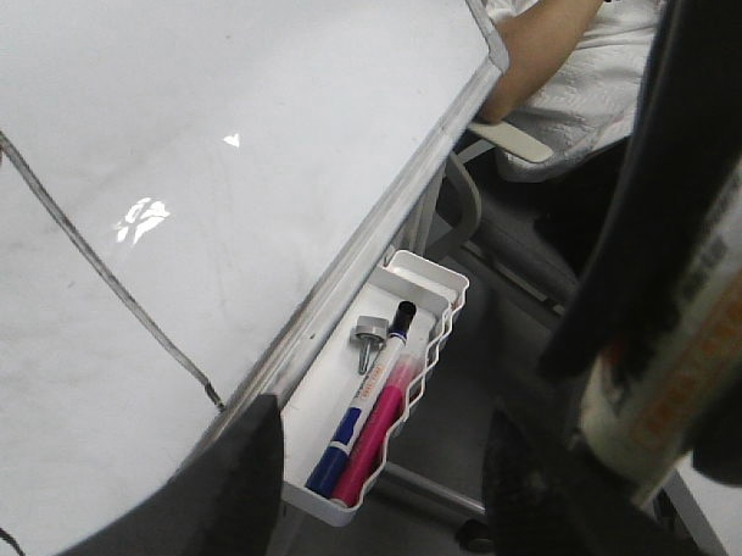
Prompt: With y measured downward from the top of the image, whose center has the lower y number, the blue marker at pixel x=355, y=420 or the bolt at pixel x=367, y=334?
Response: The bolt.

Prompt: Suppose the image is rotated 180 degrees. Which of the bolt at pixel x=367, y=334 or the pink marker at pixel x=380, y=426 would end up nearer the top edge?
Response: The pink marker.

